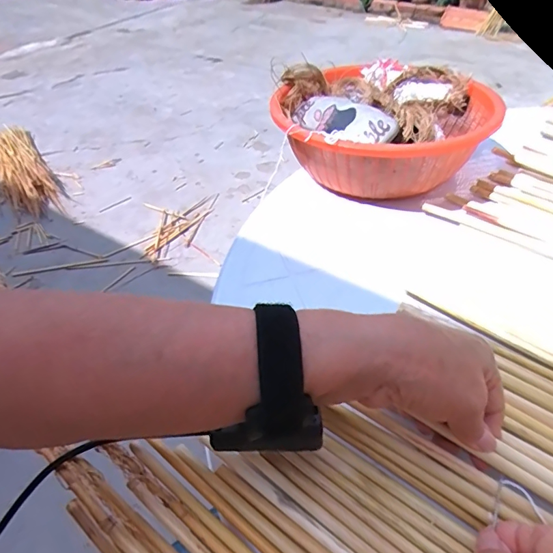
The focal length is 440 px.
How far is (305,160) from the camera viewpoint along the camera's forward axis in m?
0.525

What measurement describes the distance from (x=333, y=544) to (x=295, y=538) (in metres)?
0.023

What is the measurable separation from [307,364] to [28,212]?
195.0 centimetres

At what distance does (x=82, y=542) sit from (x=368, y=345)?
0.999m

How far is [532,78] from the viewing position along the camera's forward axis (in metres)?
2.102

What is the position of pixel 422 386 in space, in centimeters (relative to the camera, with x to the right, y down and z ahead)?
(7.3, 5.5, 22.3)

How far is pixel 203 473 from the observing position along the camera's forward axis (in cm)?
29.9

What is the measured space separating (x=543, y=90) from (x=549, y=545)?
7.734 feet

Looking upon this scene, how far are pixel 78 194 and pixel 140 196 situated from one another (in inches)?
12.48

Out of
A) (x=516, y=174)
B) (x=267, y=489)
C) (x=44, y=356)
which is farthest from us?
(x=516, y=174)

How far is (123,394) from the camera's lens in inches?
8.02

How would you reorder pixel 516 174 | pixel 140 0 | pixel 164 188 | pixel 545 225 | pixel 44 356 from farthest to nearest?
pixel 140 0, pixel 164 188, pixel 516 174, pixel 545 225, pixel 44 356

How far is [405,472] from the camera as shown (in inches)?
11.29

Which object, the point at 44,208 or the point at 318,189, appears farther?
the point at 44,208

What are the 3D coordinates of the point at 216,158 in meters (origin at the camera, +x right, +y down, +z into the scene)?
(-0.263, -0.519, 1.959)

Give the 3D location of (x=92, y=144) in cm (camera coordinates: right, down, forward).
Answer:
(-85.9, -61.7, 207.5)

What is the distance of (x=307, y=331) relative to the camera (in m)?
0.222

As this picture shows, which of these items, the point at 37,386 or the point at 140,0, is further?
the point at 140,0

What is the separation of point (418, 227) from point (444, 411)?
1.138 feet

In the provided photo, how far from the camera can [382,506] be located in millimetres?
278

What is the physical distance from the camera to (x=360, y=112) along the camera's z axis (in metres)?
0.476

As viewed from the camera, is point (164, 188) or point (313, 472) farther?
point (164, 188)

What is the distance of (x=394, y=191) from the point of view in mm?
500
